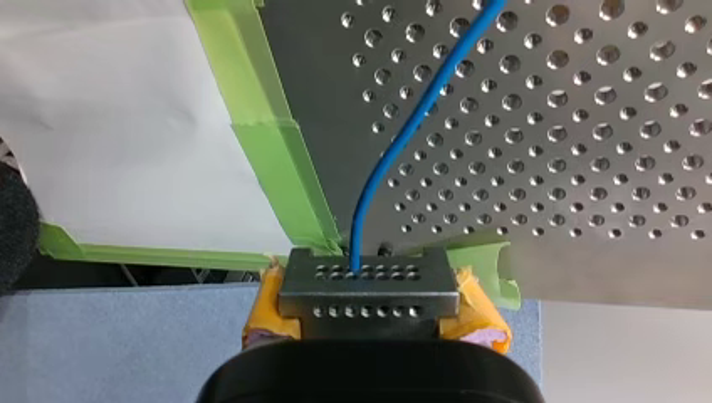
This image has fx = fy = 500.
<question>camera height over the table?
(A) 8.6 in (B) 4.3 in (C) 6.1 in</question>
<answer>(A) 8.6 in</answer>
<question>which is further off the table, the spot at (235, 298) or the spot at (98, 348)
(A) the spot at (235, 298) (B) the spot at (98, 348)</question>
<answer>(B) the spot at (98, 348)</answer>
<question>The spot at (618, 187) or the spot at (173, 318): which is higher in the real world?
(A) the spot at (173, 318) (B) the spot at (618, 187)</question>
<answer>(A) the spot at (173, 318)</answer>
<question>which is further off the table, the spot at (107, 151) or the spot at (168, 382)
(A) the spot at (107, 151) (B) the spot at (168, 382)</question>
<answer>(B) the spot at (168, 382)</answer>
